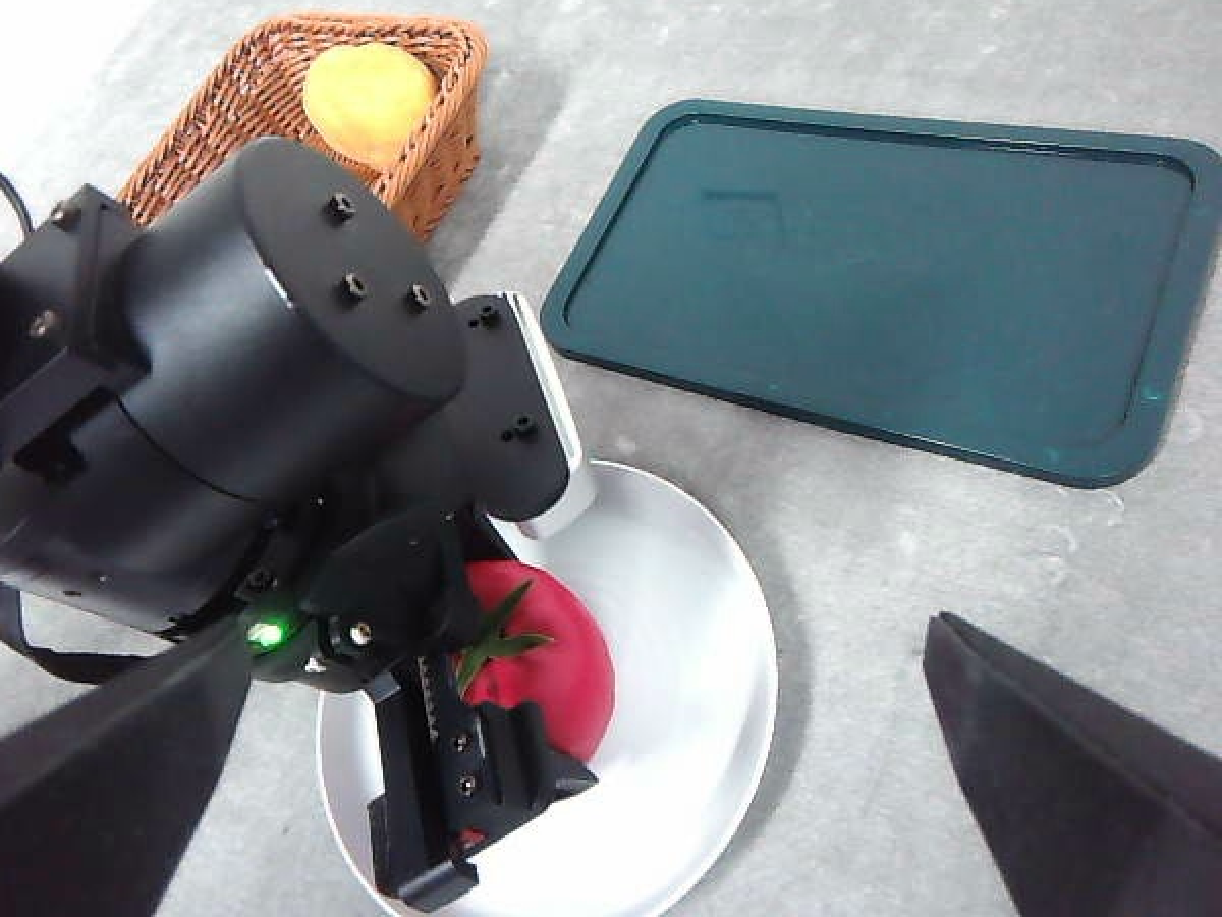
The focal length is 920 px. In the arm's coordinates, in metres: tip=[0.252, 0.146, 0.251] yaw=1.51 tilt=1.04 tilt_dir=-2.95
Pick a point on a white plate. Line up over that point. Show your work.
White plate: at (667, 585)
Spot straight below the gripper: (856, 901)
Gap right in the picture ≈ -0.052 m
Gap up in the picture ≈ 0.110 m
Picture right, in the arm's axes = (cos(yaw), sin(yaw)) = (cos(1.51), sin(1.51)) = (0.061, 0.998)
Picture up, in the arm's axes = (-sin(yaw), cos(yaw)) = (-0.998, 0.061)
Move = gap right × picture right + gap up × picture up = -0.052 × (0.061, 0.998) + 0.110 × (-0.998, 0.061) = (-0.113, -0.045) m
New position = tip + move = (0.252, 0.146) + (-0.113, -0.045) = (0.139, 0.101) m
Length of the move = √((-0.113)² + (-0.045)²) = 0.122 m
Lined up before the move (within 0.02 m)? 0.122 ≥ 0.02, so no
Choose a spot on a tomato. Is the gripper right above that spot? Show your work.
Tomato: at (563, 673)
Spot straight below the gripper: (856, 901)
Gap right in the picture ≈ -0.070 m
Gap up in the picture ≈ 0.057 m
Picture right, in the arm's axes = (cos(yaw), sin(yaw)) = (cos(1.51), sin(1.51)) = (0.061, 0.998)
Picture up, in the arm's axes = (-sin(yaw), cos(yaw)) = (-0.998, 0.061)
Move = gap right × picture right + gap up × picture up = -0.070 × (0.061, 0.998) + 0.057 × (-0.998, 0.061) = (-0.061, -0.066) m
New position = tip + move = (0.252, 0.146) + (-0.061, -0.066) = (0.191, 0.080) m
Length of the move = √((-0.061)² + (-0.066)²) = 0.090 m
Lined up (within 0.02 m)? 0.090 ≥ 0.02, so no
